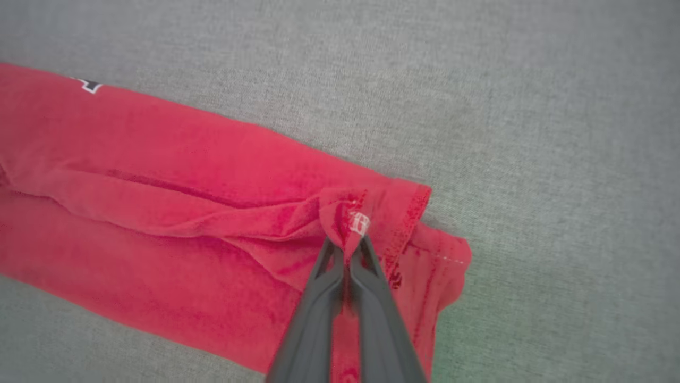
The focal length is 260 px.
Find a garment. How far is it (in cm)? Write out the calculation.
Pixel: (173, 209)
Endpoints: (173, 340), (249, 124)
Span in the image = √((249 - 173)² + (340 - 124)²) = 229 px
Physical span ≈ 12.6 cm
Distance = focal length · physical span / span in the image = 260 · 12.6 / 229 = 14.3 cm
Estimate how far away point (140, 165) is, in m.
0.15
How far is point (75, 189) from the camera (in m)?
0.15
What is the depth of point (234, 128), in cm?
15.0
